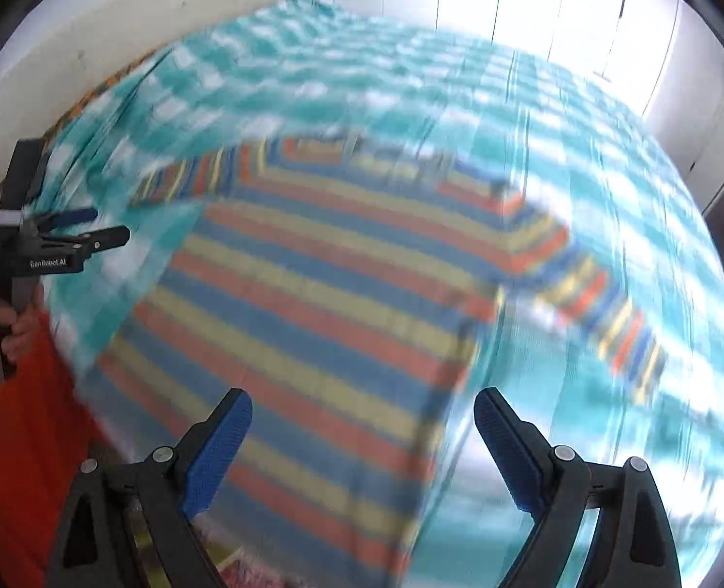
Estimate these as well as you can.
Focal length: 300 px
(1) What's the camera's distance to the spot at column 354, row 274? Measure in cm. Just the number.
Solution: 30.1
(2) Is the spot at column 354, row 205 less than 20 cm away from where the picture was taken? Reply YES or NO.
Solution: NO
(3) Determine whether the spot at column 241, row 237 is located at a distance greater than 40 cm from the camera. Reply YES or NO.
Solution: NO
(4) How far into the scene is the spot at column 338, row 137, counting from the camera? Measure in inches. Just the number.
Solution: 17.5
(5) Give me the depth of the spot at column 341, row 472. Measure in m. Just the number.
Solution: 0.204
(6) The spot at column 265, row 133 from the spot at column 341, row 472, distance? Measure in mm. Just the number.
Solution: 541
